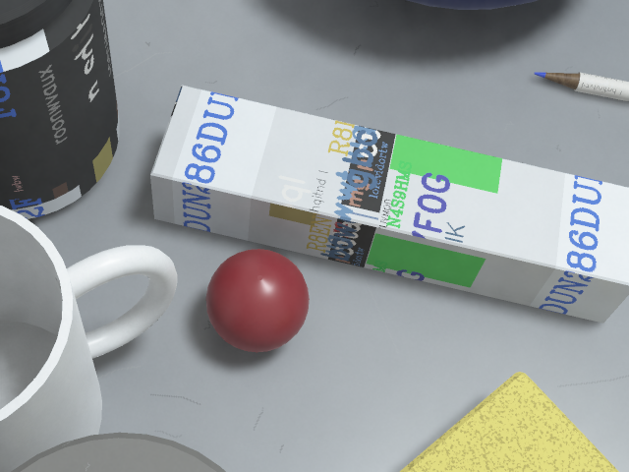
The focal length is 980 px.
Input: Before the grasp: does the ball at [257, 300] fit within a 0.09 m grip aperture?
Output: yes
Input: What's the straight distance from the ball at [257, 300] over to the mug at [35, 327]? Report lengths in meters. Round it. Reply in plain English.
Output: Straight-line distance, the ball at [257, 300] to the mug at [35, 327]: 0.09 m.
